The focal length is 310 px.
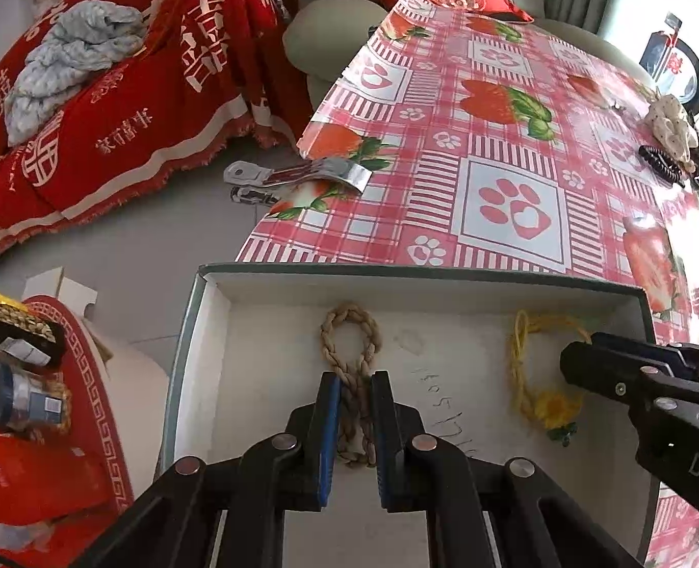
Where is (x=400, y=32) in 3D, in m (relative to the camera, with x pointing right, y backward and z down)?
(0.056, -0.274, -0.291)

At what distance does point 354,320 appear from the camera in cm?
13.8

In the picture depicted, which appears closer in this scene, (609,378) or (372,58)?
(609,378)

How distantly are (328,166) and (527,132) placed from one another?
0.521 ft

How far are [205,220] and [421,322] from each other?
881mm

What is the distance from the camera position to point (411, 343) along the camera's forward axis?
13.3cm

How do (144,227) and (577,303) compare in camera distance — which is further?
(144,227)

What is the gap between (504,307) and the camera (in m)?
0.129

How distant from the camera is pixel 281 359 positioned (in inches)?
5.27

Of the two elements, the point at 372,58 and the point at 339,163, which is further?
the point at 372,58

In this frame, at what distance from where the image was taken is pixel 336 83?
213mm

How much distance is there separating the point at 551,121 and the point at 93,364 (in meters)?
0.647

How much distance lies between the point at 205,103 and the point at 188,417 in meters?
0.820

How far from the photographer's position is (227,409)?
12.6 centimetres

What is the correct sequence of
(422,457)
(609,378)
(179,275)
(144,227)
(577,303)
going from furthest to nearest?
1. (144,227)
2. (179,275)
3. (577,303)
4. (609,378)
5. (422,457)

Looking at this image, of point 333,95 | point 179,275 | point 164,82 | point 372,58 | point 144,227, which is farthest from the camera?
point 144,227

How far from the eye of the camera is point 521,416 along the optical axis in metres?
0.114

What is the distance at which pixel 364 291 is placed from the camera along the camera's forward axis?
0.128m

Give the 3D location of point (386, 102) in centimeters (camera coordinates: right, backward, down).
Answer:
(2.9, -22.1, -14.6)

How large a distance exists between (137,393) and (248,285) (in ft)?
1.497

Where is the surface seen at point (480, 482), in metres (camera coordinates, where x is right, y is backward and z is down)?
(0.032, -0.062, 0.049)

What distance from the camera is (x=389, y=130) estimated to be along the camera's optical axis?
8.07 inches

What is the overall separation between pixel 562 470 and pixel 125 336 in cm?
99.1
